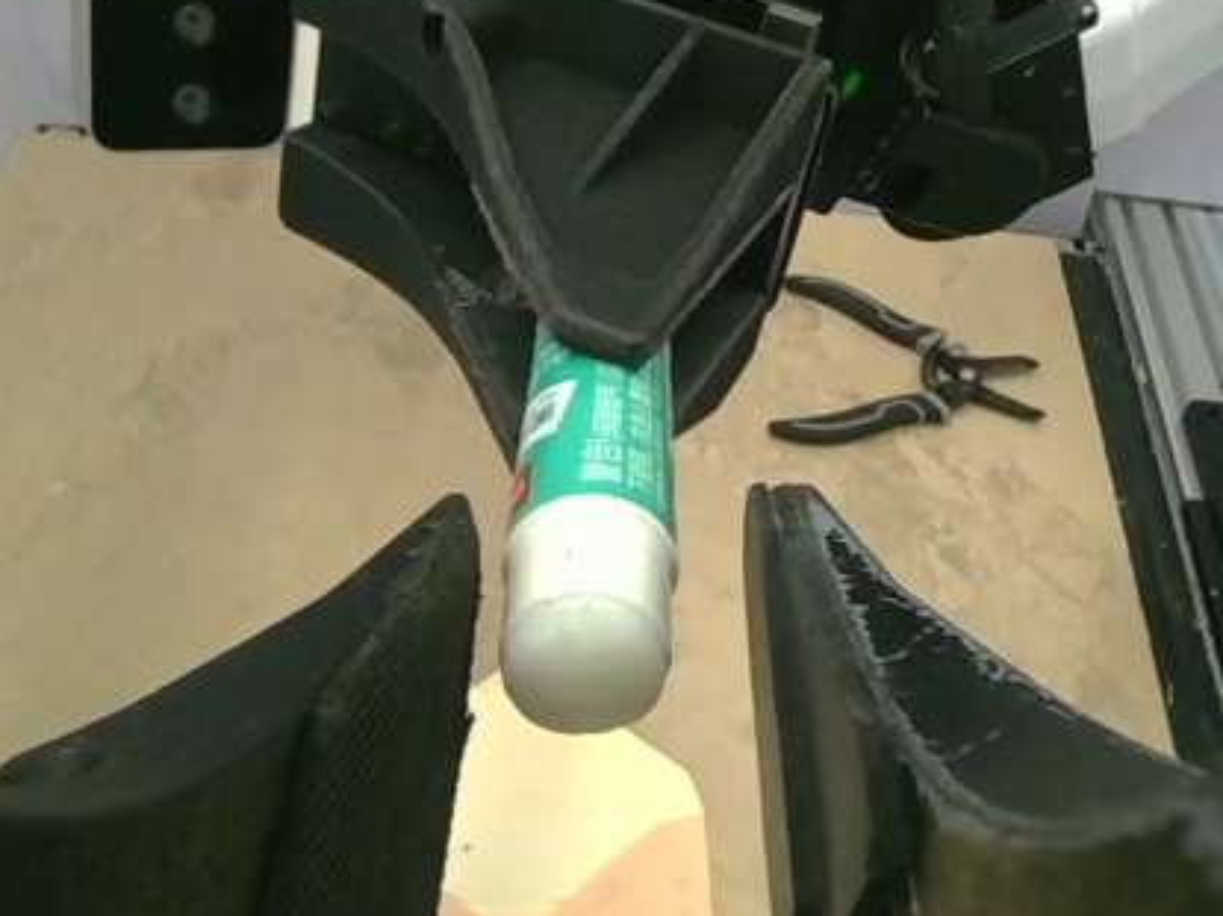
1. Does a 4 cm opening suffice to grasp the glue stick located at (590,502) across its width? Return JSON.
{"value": true}
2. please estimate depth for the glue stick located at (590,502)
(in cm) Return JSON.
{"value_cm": 14.0}
